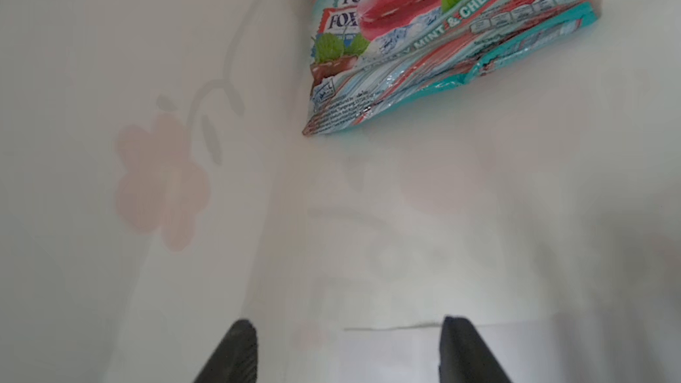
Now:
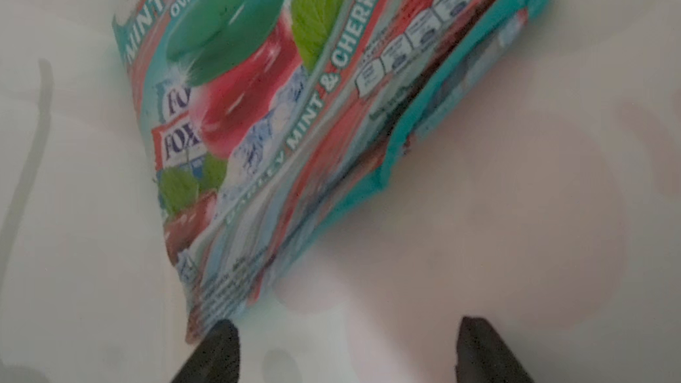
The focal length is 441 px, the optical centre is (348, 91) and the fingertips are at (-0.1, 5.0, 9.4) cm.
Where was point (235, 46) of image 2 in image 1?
out of view
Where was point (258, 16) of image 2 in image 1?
out of view
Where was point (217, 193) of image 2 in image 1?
[358, 56]
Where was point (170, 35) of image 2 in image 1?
out of view
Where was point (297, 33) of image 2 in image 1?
out of view
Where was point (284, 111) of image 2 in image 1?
[418, 28]
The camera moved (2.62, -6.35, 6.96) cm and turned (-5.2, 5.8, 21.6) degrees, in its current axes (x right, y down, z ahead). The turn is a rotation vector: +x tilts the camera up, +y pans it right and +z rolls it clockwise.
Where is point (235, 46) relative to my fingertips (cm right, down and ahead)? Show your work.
In image 1: out of view, so can't triangulate
Depth ≈ 13.7 cm
Right of the camera = (x − centre x) × depth ÷ focal length = (235 − 348) × 13.7 ÷ 441 = -3.5 cm
Down from the camera = (y − centre y) × depth ÷ focal length = (46 − 91) × 13.7 ÷ 441 = -1.4 cm
From the fingertips = (right, down, depth) − fingertips = (-3.5, -1.4, 13.7) − (-0.1, 5.0, 9.4) = (-3.4, -6.4, 4.3) cm
Between the fingers? no
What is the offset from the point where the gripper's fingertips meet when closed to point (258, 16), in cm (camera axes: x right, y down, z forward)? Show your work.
In image 1: out of view, so can't triangulate
Depth ≈ 13.2 cm
Right of the camera = (x − centre x) × depth ÷ focal length = (258 − 348) × 13.2 ÷ 441 = -2.7 cm
Down from the camera = (y − centre y) × depth ÷ focal length = (16 − 91) × 13.2 ÷ 441 = -2.2 cm
From the fingertips = (right, down, depth) − fingertips = (-2.7, -2.2, 13.2) − (-0.1, 5.0, 9.4) = (-2.6, -7.2, 3.8) cm
Between the fingers? no
